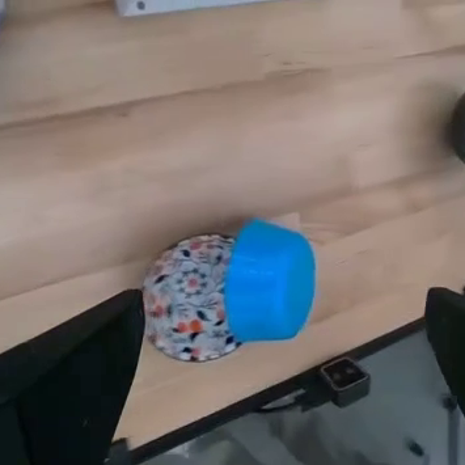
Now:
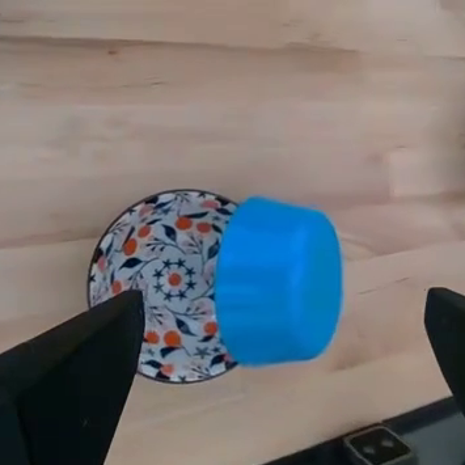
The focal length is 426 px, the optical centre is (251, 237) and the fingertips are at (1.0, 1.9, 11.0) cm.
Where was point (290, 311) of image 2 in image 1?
[276, 307]
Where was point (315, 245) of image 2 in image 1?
[293, 260]
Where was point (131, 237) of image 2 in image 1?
[159, 264]
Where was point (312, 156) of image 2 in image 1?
[289, 167]
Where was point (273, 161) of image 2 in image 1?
[258, 177]
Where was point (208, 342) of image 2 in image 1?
[221, 325]
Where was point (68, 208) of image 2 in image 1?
[109, 243]
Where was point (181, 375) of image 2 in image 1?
[206, 355]
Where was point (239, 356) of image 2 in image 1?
[242, 338]
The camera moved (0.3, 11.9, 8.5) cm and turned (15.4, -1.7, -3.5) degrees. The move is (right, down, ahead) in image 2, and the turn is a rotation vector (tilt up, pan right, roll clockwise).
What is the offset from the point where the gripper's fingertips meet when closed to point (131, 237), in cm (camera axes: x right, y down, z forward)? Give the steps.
Match in image 1: (159, 264)
Lens distortion: small
Corrected for the turn = (159, 264) rotated by (-15.4, 1.7, 3.5) degrees = (162, 378)
Shift in y = 378 - 237 = 141 px
Pixels from centre = 378 - 237 = 141 px
Depth = (focal length * move down - pixels from centre * move ahead) / shift = (426 * 11.9 - 141 * 8.5) / 141 = (5069.4 - 1198.5) / 141 = 3870.9 / 141 = 27.5 cm
Right of the camera = (x - centre x) * depth / focal length = (131 - 251) * 27.5 / 426 = -7.7 cm
Down from the camera = (y - centre y) * depth / focal length = (237 - 237) * 27.5 / 426 = 0.0 cm
From the fingertips = (right, down, depth) - fingertips = (-7.7, 0.0, 27.5) - (1.0, 1.9, 11.0) = (-8.7, -1.9, 16.5) cm
Between the fingers? no
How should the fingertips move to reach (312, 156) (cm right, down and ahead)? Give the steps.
Match in image 1: (289, 167)
Lens distortion: small
Corrected for the turn = (289, 167) rotated by (-15.4, 1.7, 3.5) degrees = (302, 285)
Shift in y = 285 - 156 = 129 px
Pixels from centre = 285 - 237 = 48 px
Depth = (focal length * move down - pixels from centre * move ahead) / shift = (426 * 11.9 - 48 * 8.5) / 129 = (5069.4 - 408) / 129 = 4661.4 / 129 = 36.1 cm
Right of the camera = (x - centre x) * depth / focal length = (312 - 251) * 36.1 / 426 = 5.2 cm
Down from the camera = (y - centre y) * depth / focal length = (156 - 237) * 36.1 / 426 = -6.9 cm
From the fingertips = (right, down, depth) - fingertips = (5.2, -6.9, 36.1) - (1.0, 1.9, 11.0) = (4.2, -8.8, 25.1) cm
Between the fingers? no
